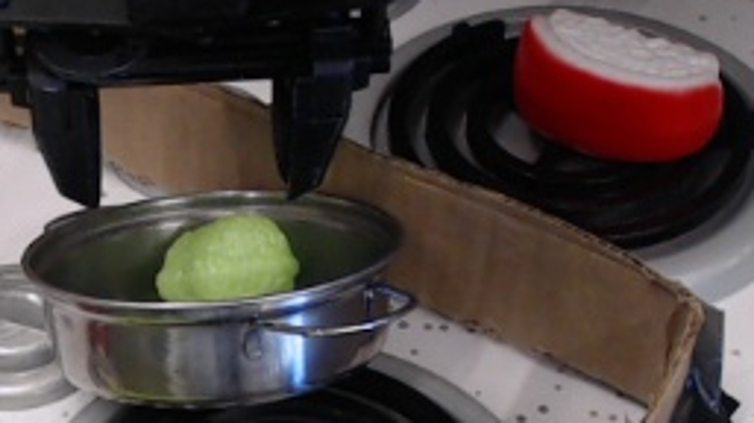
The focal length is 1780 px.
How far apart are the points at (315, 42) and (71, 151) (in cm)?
6.7
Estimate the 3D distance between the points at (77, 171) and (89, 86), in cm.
2.8
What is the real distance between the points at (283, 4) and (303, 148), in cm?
4.5
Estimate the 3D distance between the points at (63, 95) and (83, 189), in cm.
3.8
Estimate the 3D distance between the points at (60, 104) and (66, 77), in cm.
0.8
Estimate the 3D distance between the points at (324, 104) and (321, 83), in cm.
0.8
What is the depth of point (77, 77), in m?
0.435
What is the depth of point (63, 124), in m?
0.442
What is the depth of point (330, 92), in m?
0.437
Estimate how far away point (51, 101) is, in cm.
43.5
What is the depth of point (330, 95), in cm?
43.8
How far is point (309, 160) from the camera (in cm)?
45.9
